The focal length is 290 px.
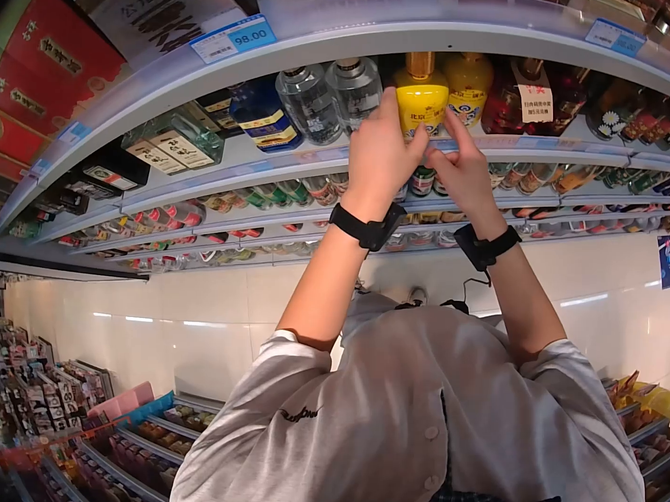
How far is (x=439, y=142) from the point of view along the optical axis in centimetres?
41.7

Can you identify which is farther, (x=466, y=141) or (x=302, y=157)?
(x=302, y=157)

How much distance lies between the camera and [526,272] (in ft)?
1.007

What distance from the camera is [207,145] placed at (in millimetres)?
523

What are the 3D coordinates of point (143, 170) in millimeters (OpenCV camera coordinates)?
(-468, -188, 570)

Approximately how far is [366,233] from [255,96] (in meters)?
0.258

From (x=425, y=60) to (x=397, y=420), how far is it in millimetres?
381

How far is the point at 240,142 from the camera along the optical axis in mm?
539

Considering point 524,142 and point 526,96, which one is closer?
point 526,96

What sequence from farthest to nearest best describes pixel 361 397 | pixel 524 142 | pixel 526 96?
pixel 524 142, pixel 526 96, pixel 361 397

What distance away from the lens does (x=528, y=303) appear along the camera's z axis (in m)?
0.304

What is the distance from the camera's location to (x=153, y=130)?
1.324ft

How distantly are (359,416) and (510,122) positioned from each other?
1.473 ft

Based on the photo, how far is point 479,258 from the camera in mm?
361

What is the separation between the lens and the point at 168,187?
0.540 m

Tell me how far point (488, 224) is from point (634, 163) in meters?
0.476

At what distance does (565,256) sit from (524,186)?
3.159 feet

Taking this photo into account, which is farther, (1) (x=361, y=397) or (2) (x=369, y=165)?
(2) (x=369, y=165)

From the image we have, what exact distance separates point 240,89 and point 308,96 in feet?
0.329

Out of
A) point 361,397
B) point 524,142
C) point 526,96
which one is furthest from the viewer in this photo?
point 524,142

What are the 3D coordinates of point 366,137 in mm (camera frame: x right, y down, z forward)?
(34, -131, 319)

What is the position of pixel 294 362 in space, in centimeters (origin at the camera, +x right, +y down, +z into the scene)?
(-5.0, 12.8, 32.0)

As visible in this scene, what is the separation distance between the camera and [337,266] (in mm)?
348
